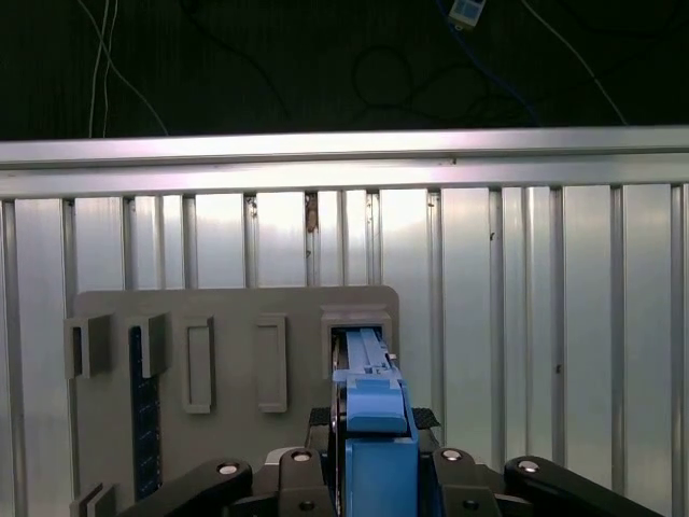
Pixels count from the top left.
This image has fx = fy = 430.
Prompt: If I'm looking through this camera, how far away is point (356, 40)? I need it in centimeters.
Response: 110.2 cm

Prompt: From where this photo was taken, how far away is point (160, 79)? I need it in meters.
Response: 1.117 m

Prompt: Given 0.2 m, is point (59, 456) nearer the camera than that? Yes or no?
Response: No

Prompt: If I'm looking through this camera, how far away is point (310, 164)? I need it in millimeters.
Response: 280 mm

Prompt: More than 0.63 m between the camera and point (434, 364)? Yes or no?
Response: No

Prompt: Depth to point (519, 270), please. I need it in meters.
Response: 0.280 m

